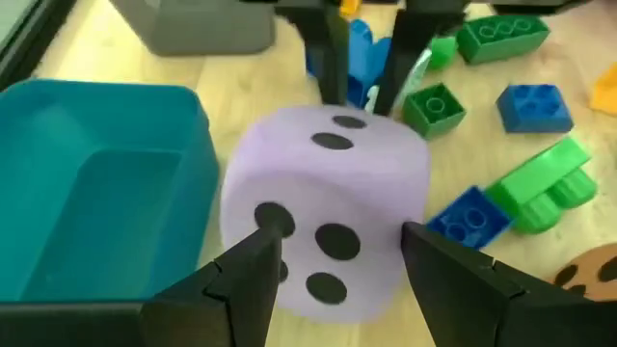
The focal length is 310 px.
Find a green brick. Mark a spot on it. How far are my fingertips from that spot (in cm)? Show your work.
Where the fingertips would meet: at (339, 231), depth ≈ 11.0 cm
Green brick: at (434, 112), depth ≈ 22.3 cm
Forward = object depth - fingertip depth = 22.3 - 11.0 = 11.3 cm
Right of the fingertips ≈ 7.8 cm
Down from the fingertips ≈ -6.5 cm
Distance = √(forward² + right² + down²) = √(11.3² + 7.8² + (-6.5)²) = 15.2 cm
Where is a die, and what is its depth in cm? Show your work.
Position in the image: (326, 177)
Opposite edges: (224, 180), (400, 234)
Size in the image = √((400 - 224)² + (234 - 180)²) = 184 px
True size ≈ 6.3 cm
Distance = focal length × true size / size in the image = 310 × 6.3 / 184 = 10.6 cm
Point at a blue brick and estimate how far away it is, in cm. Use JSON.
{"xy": [472, 221], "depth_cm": 19.0}
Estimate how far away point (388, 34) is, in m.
0.290
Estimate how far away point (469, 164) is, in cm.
22.8
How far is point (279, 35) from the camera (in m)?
0.293
